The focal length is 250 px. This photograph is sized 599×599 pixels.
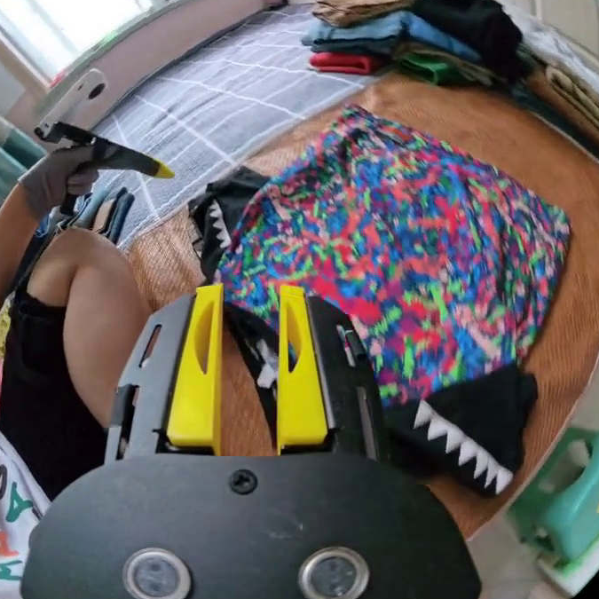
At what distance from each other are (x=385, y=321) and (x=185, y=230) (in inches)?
17.69

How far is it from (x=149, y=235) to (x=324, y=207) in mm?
416

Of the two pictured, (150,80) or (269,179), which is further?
(150,80)

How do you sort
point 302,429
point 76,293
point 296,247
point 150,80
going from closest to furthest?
point 302,429
point 76,293
point 296,247
point 150,80

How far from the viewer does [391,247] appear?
15.16 inches

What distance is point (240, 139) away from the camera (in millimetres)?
605

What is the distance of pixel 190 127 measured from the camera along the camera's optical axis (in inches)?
28.40

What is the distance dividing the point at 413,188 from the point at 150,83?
2.151 metres

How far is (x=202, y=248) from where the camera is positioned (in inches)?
18.18

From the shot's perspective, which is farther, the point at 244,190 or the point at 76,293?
the point at 244,190

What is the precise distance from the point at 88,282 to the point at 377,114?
29.21 inches

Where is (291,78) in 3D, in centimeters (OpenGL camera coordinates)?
(0.2, 82.2, -71.7)

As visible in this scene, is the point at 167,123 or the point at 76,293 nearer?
the point at 76,293

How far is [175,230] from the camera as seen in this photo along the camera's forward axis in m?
0.512

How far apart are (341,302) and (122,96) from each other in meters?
2.325

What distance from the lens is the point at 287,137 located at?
1.837 ft

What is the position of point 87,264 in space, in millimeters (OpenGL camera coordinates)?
(-332, 53, -299)

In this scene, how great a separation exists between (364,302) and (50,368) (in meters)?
0.484

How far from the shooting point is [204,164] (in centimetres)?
59.4

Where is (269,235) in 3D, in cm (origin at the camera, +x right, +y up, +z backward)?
(-5.4, 11.7, -44.5)

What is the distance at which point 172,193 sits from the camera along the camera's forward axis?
0.575 meters

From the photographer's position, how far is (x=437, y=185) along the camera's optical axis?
406 millimetres

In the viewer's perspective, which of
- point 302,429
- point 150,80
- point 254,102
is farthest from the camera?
point 150,80
